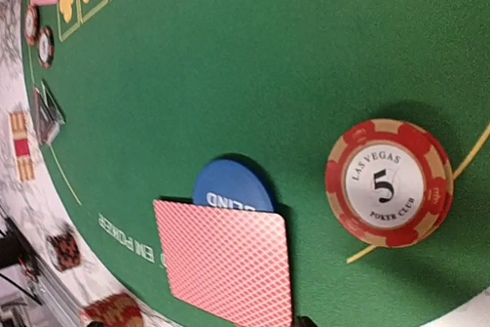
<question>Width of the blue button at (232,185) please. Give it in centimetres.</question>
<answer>To fit around the blue button at (232,185), the fingers should spread 2.1 centimetres.</answer>
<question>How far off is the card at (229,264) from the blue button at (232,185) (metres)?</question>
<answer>A string stretched from the blue button at (232,185) to the card at (229,264) would measure 0.040 metres.</answer>
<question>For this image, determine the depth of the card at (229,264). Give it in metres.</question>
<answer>The distance between the lens and the card at (229,264) is 0.158 metres.</answer>
